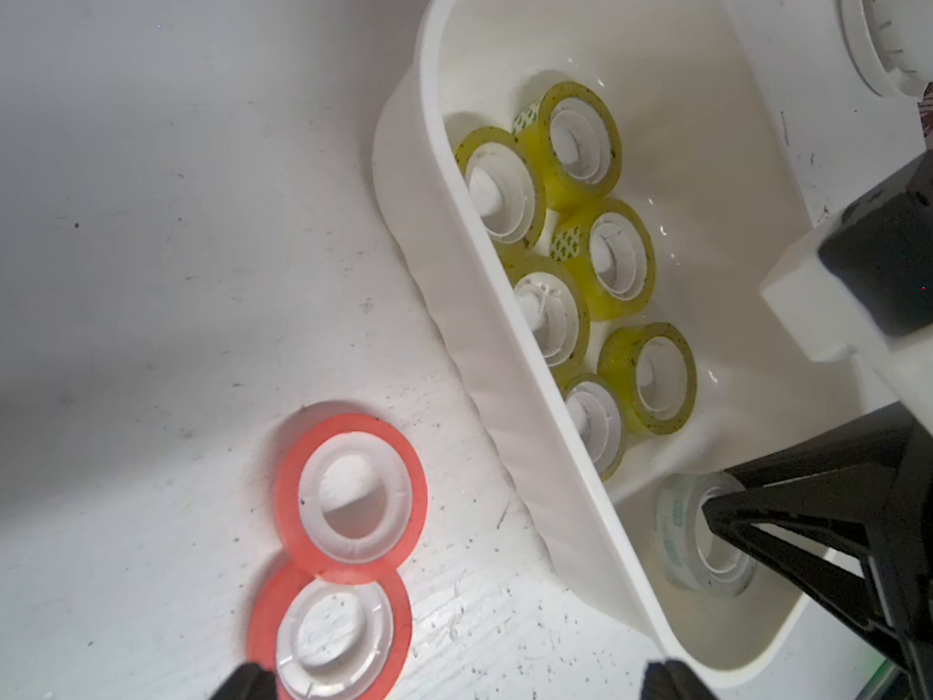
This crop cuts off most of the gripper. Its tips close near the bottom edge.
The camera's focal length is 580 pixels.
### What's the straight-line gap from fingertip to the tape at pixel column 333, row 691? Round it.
roughly 0.11 meters

